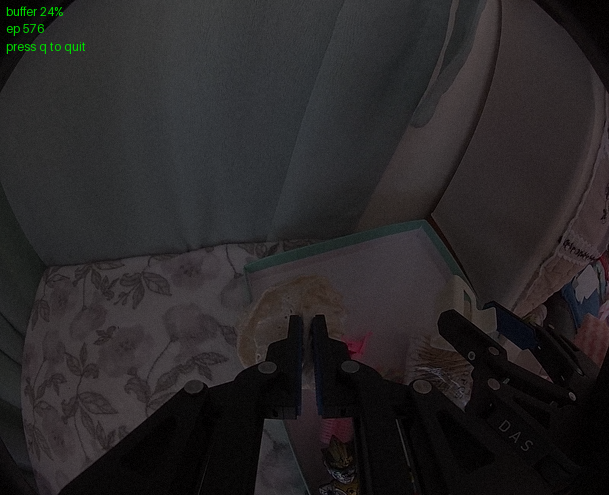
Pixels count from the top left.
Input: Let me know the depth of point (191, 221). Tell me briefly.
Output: 24.2 cm from the camera.
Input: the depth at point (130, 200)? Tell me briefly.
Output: Roughly 19.3 cm from the viewpoint.
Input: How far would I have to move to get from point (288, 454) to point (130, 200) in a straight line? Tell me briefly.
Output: Close to 29.4 cm.
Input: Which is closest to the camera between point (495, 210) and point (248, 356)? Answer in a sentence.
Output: That's point (248, 356).
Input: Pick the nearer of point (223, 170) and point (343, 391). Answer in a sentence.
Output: Point (343, 391) is in front.
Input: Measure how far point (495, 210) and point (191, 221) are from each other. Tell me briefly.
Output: Estimated: 35.8 cm.
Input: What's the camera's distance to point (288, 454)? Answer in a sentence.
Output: That's 15.5 cm.
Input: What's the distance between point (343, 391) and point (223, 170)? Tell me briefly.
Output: About 20.5 cm.
